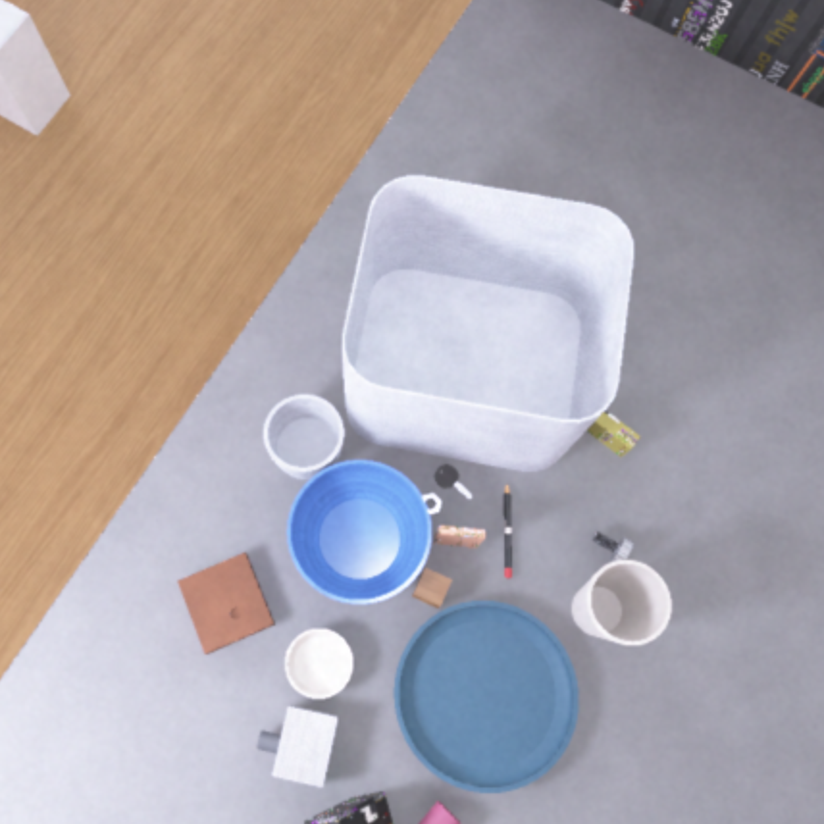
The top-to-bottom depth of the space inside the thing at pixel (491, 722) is 13 mm.
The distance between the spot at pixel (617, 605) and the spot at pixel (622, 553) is 54 mm.
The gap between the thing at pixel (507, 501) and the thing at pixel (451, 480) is 33 mm.
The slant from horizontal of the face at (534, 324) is 0 degrees.
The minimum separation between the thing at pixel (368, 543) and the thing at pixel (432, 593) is 8 mm.
